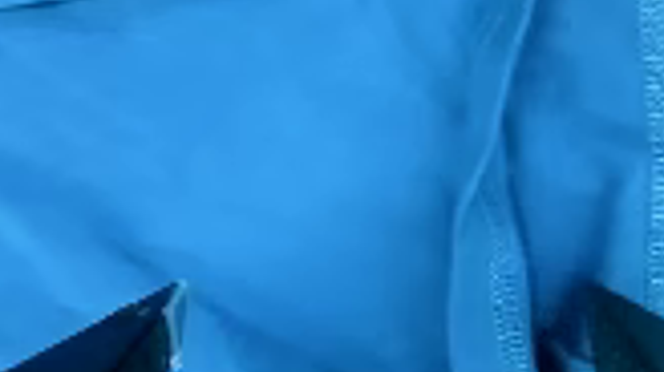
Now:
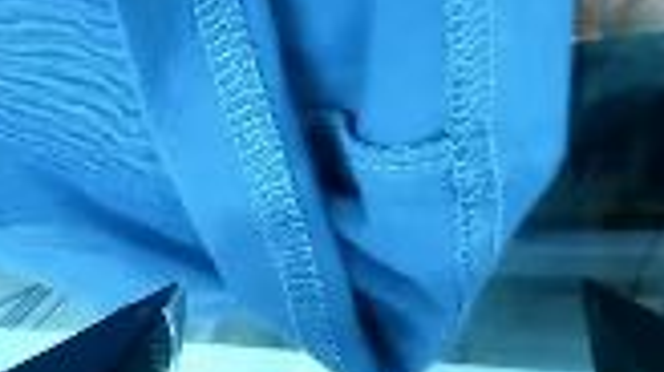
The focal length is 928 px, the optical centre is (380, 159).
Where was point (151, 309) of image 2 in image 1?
on the gripper
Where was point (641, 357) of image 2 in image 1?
on the gripper
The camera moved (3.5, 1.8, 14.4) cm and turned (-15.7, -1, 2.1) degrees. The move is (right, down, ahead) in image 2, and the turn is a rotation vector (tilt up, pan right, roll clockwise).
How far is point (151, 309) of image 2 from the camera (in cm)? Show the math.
Match in image 1: it moves with the camera, so can't triangulate
Depth ≈ 17.9 cm
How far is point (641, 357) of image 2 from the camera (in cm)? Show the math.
Match in image 1: it moves with the camera, so can't triangulate
Depth ≈ 15.9 cm
